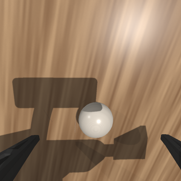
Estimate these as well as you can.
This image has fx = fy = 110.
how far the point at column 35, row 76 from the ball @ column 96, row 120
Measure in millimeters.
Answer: 61
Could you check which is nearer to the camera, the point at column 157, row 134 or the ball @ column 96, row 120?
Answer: ball @ column 96, row 120
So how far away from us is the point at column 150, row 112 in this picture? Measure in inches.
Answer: 3.7
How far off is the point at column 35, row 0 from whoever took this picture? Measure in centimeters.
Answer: 7.7
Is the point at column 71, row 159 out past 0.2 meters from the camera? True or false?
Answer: false
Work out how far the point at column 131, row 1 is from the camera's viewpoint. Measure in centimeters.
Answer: 7.2
